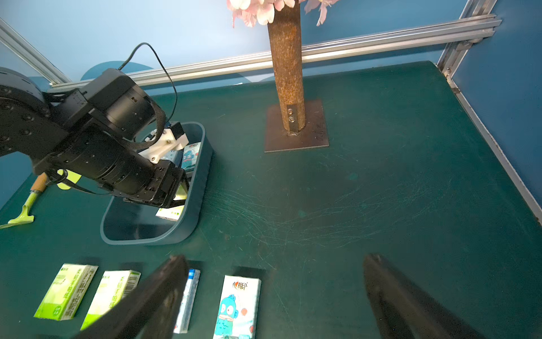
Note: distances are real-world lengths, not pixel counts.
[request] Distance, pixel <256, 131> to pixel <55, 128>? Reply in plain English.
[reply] ~344mm
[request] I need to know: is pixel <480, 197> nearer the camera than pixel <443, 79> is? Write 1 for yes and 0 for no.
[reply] 1
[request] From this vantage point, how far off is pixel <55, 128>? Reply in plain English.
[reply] Close to 198mm.
